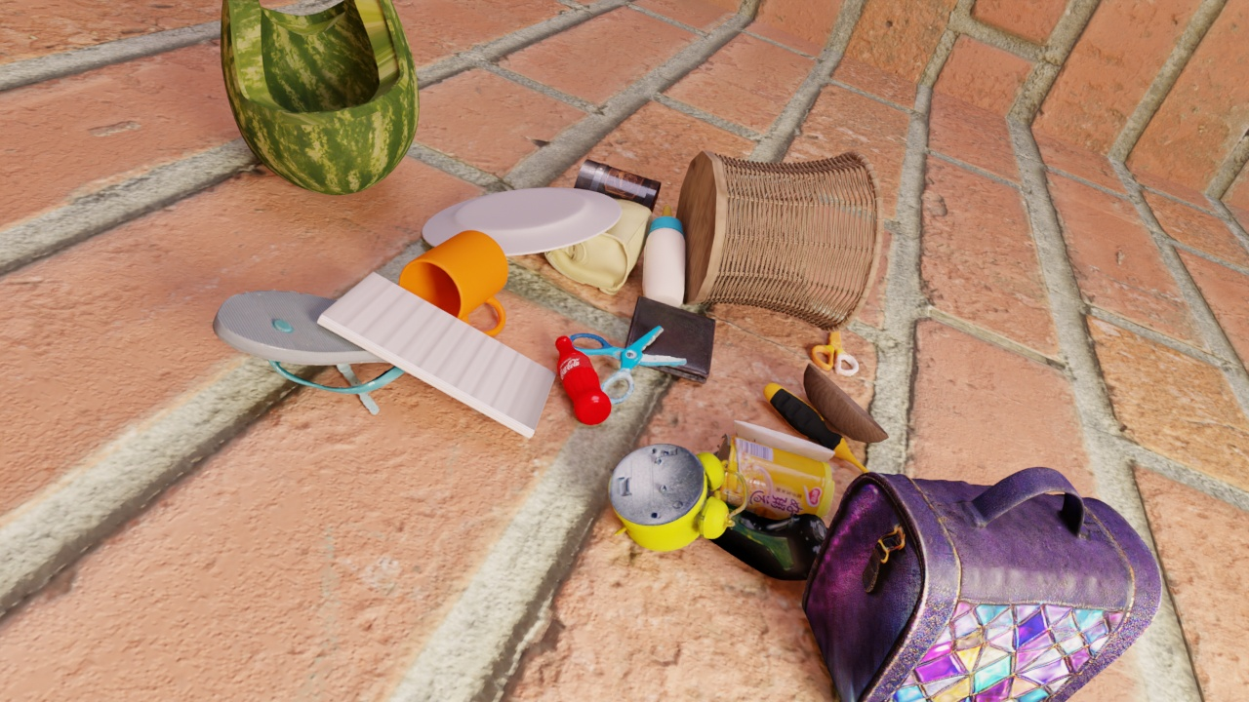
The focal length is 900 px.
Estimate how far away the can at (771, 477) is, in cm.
82.9
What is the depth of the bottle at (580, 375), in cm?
90.7
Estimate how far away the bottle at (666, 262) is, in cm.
111.0
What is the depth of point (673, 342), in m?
1.010
